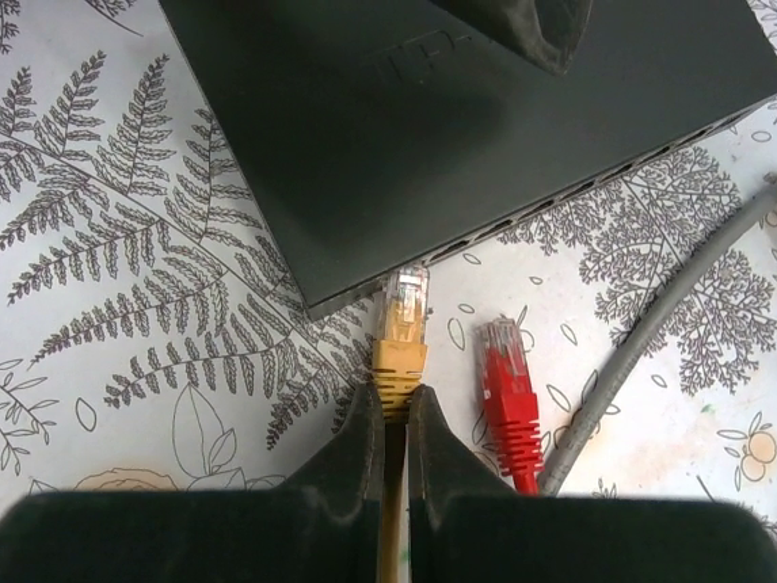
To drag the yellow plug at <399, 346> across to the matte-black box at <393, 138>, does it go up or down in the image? Up.
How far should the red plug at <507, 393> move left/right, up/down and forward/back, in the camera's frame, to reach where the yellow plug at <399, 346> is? 30 mm left, then 13 mm up, then 6 mm back.
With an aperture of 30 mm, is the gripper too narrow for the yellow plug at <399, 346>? No.
